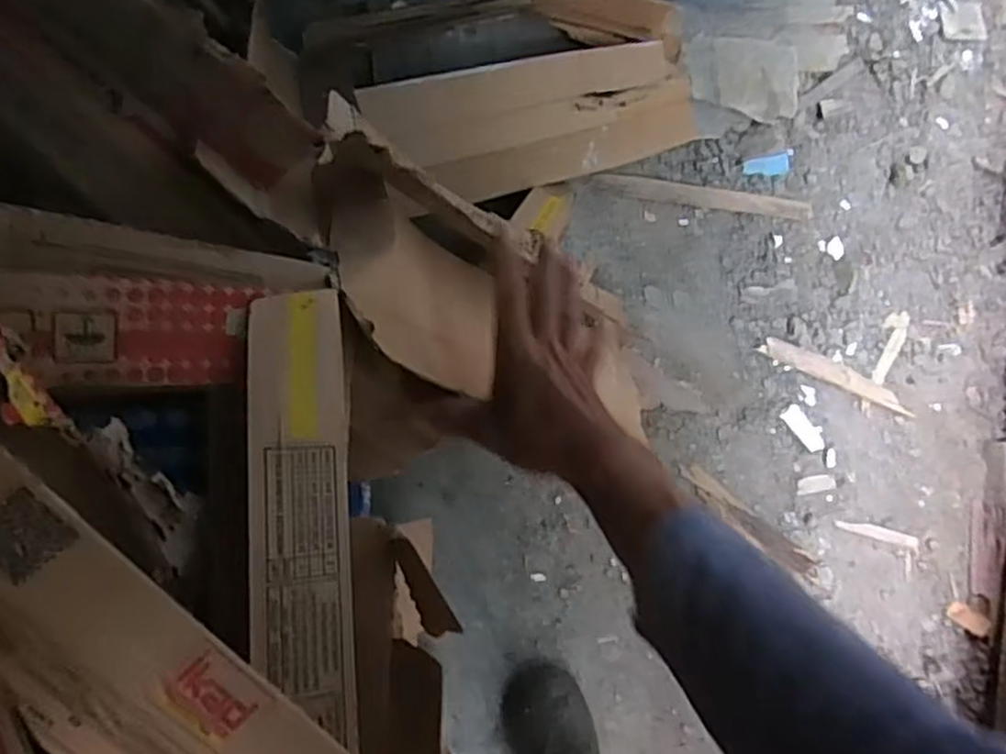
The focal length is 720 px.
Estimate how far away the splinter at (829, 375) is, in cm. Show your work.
Opposite edges: (760, 346), (915, 415)
Physical span ≈ 23.0 cm
Apparent span = √((915 − 760)² + (415 − 346)²) = 170 px
Distance from the camera = focal length × physical span / apparent span = 720 × 23.0 / 170 = 97.4 cm
